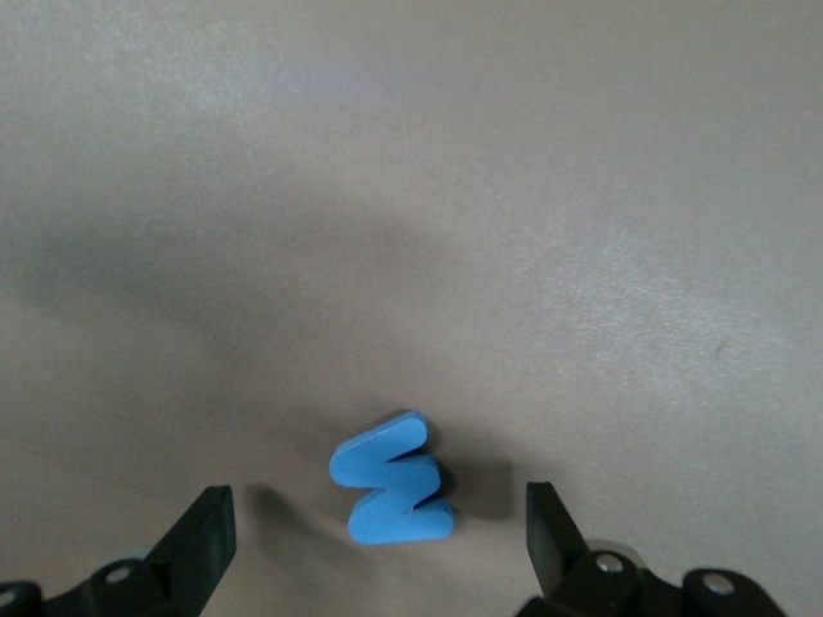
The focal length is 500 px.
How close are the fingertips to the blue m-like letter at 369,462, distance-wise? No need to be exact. 2cm
